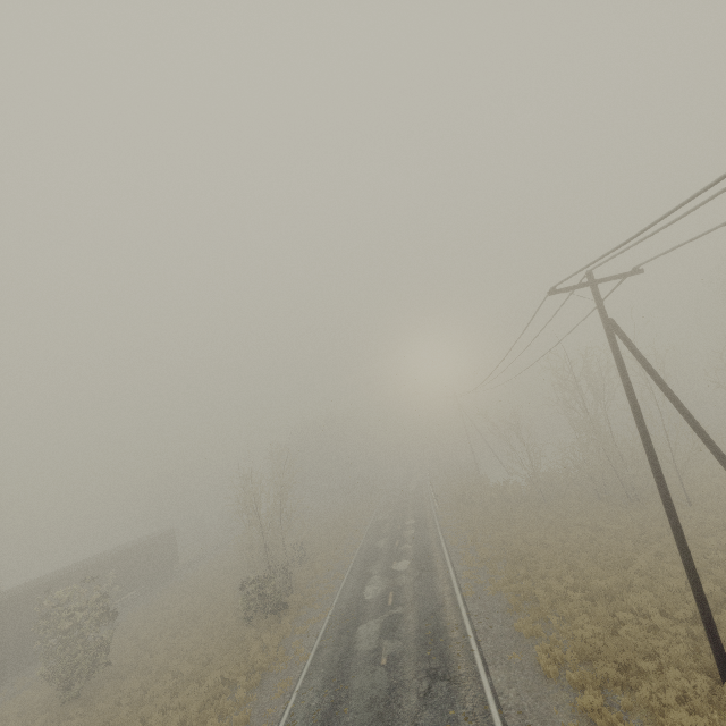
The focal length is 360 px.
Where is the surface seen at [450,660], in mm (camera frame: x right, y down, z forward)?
(3298, 11170, 13617)

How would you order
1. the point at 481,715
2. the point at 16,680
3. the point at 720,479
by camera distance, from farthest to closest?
the point at 720,479, the point at 16,680, the point at 481,715

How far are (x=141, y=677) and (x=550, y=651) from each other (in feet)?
64.9

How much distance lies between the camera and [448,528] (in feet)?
103

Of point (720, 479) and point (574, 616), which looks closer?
point (574, 616)

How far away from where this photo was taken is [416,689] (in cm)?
1253

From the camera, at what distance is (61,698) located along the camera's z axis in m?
18.4

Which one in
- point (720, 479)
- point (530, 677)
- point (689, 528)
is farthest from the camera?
point (720, 479)

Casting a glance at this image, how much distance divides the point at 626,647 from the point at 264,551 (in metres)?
21.0

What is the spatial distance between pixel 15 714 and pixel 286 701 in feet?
53.8

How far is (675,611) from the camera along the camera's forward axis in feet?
42.4

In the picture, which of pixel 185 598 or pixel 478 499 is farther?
pixel 478 499

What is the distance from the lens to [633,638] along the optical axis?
1211cm

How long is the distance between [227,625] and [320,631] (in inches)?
333

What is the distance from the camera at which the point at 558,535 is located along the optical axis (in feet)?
73.3

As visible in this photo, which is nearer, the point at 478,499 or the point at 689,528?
the point at 689,528
